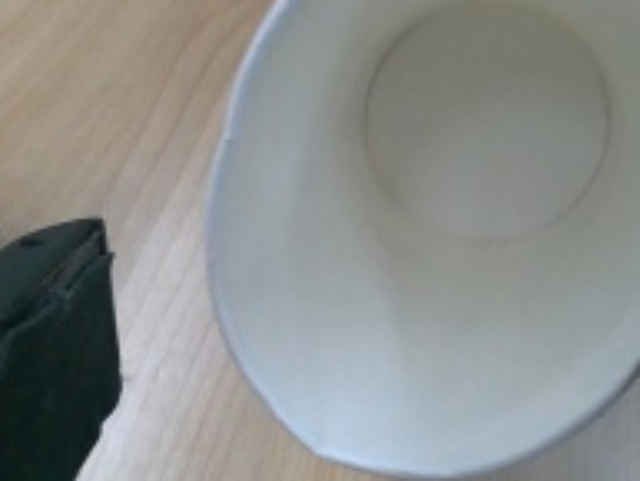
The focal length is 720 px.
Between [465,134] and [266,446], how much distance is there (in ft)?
0.443

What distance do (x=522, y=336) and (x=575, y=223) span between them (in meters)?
0.023

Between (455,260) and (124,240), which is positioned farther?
(124,240)

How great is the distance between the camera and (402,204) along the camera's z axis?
12.4 centimetres

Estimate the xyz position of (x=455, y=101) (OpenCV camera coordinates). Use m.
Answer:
(0.022, -0.022, 0.115)

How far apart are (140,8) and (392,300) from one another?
0.268 meters

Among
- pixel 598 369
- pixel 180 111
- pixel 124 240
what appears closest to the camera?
pixel 598 369

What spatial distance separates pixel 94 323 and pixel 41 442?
0.018 meters

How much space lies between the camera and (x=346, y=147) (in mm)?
113

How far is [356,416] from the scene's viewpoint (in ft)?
0.322

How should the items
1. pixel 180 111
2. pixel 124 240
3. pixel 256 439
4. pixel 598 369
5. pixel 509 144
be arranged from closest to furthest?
1. pixel 598 369
2. pixel 509 144
3. pixel 256 439
4. pixel 124 240
5. pixel 180 111

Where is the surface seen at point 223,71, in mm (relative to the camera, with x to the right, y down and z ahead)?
(-41, -73, 315)

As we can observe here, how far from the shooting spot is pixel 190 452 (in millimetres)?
215

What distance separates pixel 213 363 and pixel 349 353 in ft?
0.452

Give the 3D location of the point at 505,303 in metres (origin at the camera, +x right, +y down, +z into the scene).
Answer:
(0.029, 0.010, 0.111)

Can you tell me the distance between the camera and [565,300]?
10.4cm

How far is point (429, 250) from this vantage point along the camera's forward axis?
12.1 cm

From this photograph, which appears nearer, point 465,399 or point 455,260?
point 465,399

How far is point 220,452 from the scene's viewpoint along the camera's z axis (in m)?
0.216

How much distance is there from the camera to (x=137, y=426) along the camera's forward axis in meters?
0.219

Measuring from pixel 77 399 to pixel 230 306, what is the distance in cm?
2.2

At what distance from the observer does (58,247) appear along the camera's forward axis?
0.093 meters

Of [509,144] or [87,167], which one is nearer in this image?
[509,144]
